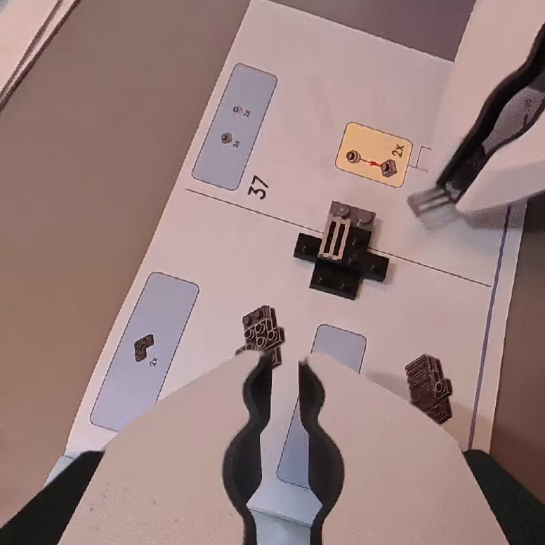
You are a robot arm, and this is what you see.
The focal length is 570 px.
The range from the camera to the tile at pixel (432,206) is 0.207 m.
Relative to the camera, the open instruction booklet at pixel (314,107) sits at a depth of 0.236 m.
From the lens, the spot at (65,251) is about 0.195 m away.
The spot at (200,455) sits 0.090 m from the camera.
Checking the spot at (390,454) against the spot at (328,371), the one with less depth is the spot at (390,454).
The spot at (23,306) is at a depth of 0.184 m.
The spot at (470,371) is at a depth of 0.187 m.
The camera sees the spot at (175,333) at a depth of 0.184 m.
